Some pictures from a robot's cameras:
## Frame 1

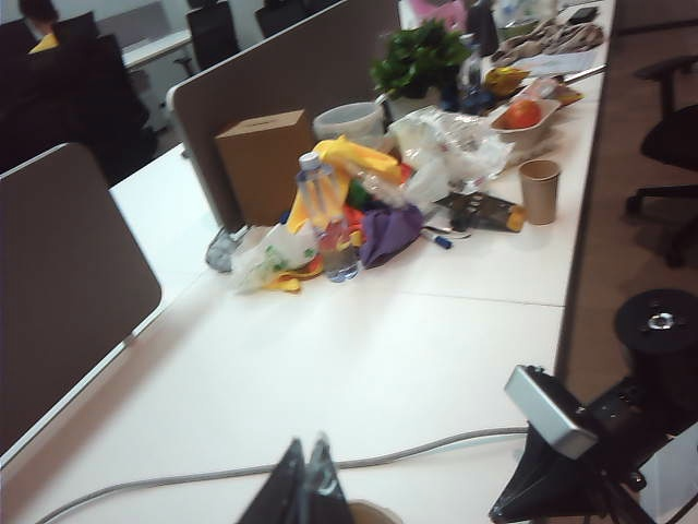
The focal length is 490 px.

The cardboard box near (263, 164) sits 99.4 cm from the camera.
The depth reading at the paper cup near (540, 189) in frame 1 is 87.6 cm.
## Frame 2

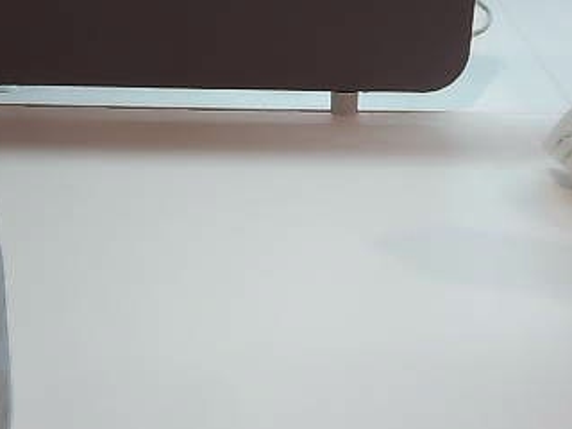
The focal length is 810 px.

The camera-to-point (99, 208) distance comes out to 55.5 cm.
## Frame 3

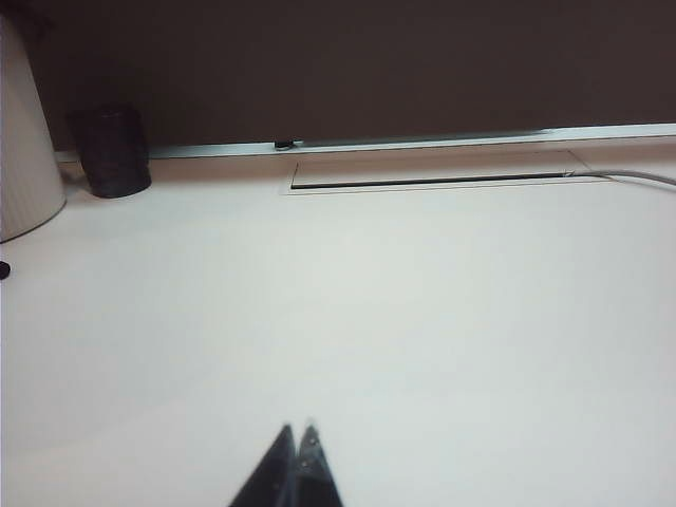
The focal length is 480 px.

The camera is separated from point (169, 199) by 60.3 cm.
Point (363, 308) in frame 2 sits 43.7 cm from the camera.
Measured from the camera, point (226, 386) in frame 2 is 37.6 cm away.
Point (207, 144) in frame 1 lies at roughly 98.2 cm from the camera.
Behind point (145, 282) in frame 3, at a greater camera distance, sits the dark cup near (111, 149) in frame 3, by 15.1 cm.
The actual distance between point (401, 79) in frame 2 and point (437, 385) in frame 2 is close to 37.3 cm.
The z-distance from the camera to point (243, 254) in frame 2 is 49.4 cm.
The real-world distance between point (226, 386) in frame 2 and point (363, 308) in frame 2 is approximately 9.7 cm.
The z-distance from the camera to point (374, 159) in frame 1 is 90.6 cm.
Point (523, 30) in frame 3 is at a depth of 61.5 cm.
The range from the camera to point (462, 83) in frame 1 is 130.4 cm.
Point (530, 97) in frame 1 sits 120.3 cm from the camera.
